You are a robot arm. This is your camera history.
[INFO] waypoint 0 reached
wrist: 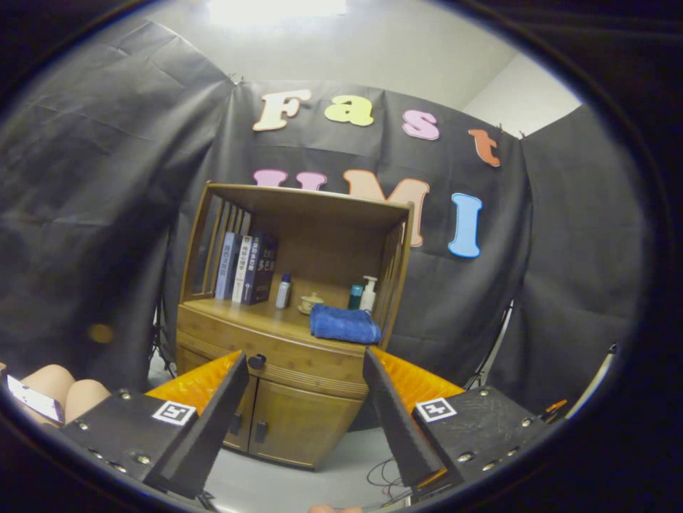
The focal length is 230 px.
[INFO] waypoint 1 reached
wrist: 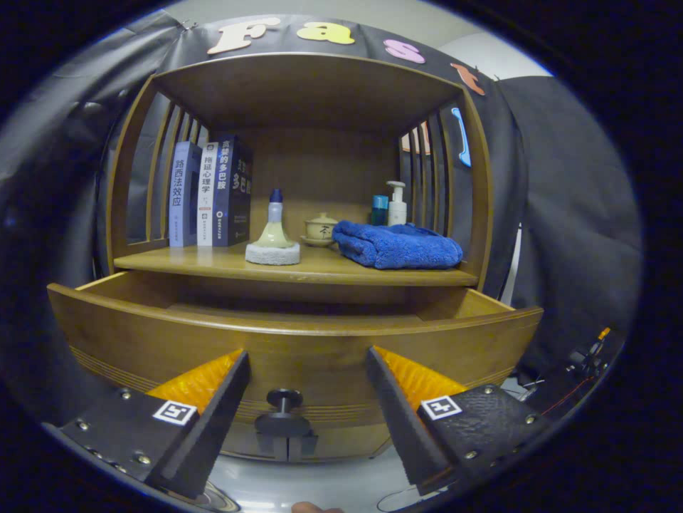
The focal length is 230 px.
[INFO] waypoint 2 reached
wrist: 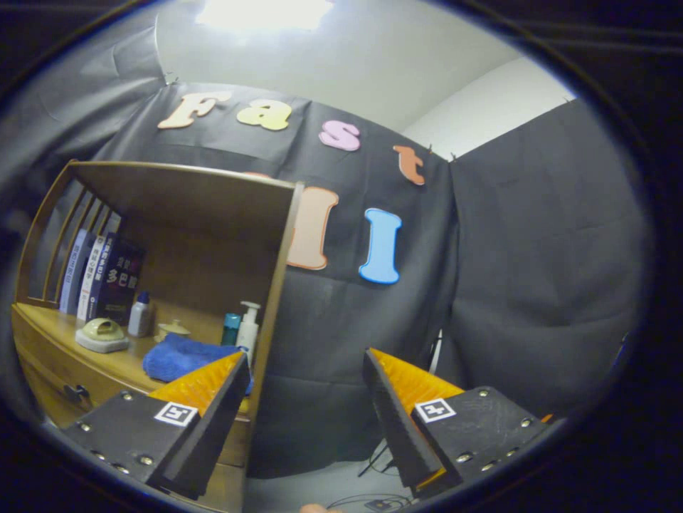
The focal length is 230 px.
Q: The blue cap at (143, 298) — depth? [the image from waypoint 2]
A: It's roughly 39 cm from the lens.
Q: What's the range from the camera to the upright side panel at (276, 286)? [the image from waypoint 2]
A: Somewhere near 26 cm.
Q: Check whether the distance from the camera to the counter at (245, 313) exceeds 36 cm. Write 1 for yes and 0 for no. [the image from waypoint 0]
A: 1
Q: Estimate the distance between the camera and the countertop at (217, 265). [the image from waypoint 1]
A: 25 cm or so.
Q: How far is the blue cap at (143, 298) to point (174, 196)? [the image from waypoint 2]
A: approx 29 cm
